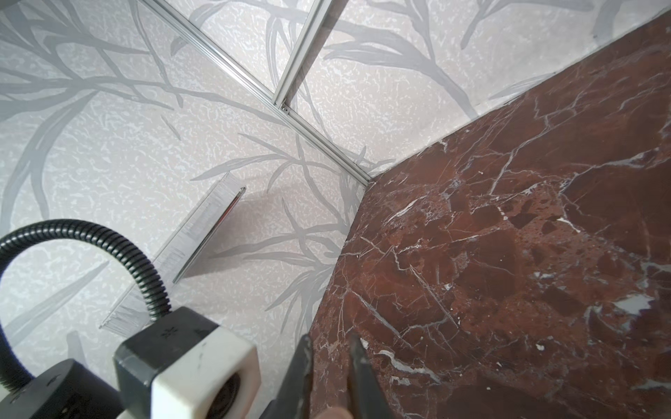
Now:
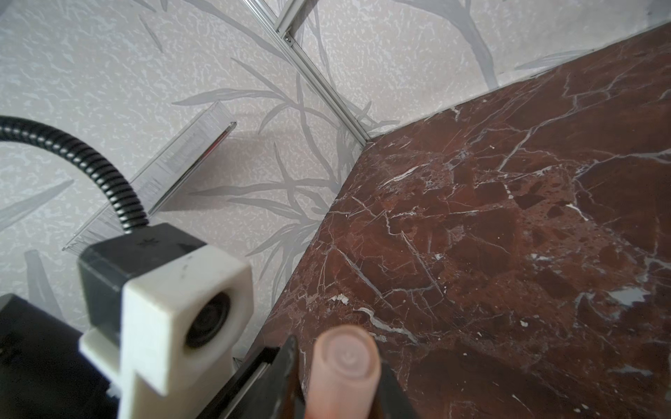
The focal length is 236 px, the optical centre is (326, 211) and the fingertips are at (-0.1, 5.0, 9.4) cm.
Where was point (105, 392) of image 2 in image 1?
out of view
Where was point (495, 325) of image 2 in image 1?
[512, 352]
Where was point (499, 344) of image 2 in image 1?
[520, 373]
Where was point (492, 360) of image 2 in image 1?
[516, 392]
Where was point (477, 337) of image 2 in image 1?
[498, 368]
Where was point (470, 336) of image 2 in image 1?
[490, 368]
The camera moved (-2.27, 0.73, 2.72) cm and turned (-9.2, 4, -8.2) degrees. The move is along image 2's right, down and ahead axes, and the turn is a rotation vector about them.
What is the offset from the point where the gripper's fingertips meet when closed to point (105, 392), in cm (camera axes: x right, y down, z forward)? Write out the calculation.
Same point in image 1: out of view, so can't triangulate
Estimated depth ≈ 12.1 cm
Right of the camera ≈ -11.4 cm
Down from the camera ≈ 8.7 cm
From the fingertips = (right, down, depth) - fingertips = (-11.4, 8.7, 12.1) - (-0.1, 5.0, 9.4) = (-11.3, 3.7, 2.7) cm
Would the fingertips close on that exact spot? no
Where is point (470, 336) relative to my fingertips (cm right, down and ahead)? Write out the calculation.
Same point in image 1: (490, 368)
Lens distortion: small, but non-square pixels can throw off triangulation
Estimated depth ≈ 26.0 cm
Right of the camera ≈ 15.9 cm
Down from the camera ≈ 13.0 cm
From the fingertips = (right, down, depth) - fingertips = (15.9, 13.0, 26.0) - (-0.1, 5.0, 9.4) = (16.0, 8.0, 16.6) cm
Would the fingertips close on that exact spot? no
